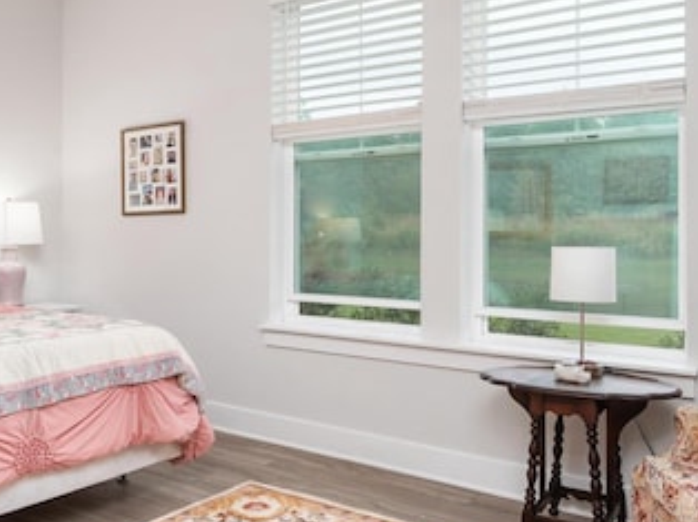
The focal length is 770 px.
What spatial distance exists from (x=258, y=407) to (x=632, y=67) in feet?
8.50

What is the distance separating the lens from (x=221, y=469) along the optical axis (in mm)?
3771

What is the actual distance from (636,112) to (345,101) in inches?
55.7

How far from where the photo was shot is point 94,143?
16.8 feet

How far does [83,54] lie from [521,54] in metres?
3.16

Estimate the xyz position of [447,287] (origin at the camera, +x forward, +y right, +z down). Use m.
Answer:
(3.71, 0.45, 0.12)

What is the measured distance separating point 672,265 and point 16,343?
8.63ft

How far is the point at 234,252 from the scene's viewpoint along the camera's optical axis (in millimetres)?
4446

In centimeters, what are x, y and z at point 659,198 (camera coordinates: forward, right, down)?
(332, 125, -26)

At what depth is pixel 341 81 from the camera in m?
4.05

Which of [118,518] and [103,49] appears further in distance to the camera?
[103,49]

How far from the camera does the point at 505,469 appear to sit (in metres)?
3.55

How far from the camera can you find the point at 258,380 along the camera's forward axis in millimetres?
4390

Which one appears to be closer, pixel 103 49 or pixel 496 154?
pixel 496 154

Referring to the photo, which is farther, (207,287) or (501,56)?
(207,287)

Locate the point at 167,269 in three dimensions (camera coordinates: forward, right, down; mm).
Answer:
(4765, -1159, 55)

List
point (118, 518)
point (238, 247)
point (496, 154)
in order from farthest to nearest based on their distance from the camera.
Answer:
point (238, 247) > point (496, 154) > point (118, 518)

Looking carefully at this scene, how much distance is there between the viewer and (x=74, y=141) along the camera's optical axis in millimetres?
5248

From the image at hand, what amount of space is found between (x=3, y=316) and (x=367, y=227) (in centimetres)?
192

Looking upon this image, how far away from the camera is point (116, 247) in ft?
16.5

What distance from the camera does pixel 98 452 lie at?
2.98m

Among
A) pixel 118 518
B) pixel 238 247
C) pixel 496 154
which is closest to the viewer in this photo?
pixel 118 518

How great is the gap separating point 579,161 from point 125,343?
211 cm
